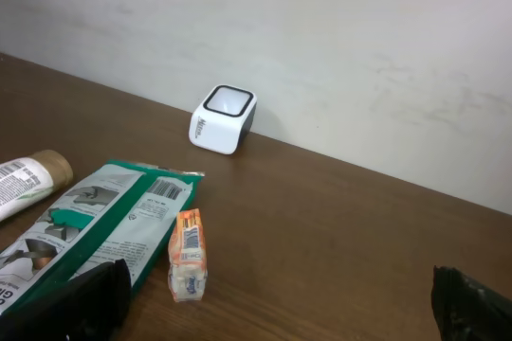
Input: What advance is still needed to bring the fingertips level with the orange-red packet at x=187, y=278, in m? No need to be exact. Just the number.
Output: 0.13
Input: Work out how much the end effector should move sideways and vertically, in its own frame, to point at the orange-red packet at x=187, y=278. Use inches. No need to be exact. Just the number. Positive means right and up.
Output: -3, -5
